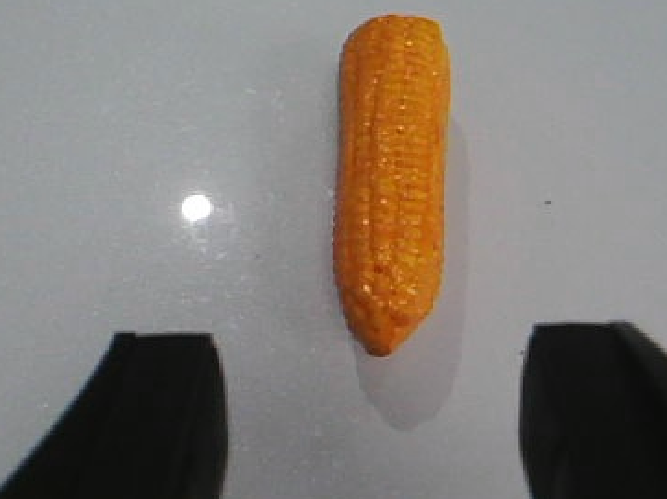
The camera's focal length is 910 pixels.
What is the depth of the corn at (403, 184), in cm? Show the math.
Physical size ≈ 3.7 cm
Opposite edges: (337, 183), (442, 186)
Size in pixels = √((442 − 337)² + (186 − 183)²) = 105 px
Depth = focal length × physical size ÷ size in pixels = 910 × 3.7 ÷ 105 = 32.1 cm
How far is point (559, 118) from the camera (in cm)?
37.7
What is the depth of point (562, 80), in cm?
38.9
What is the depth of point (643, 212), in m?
0.352
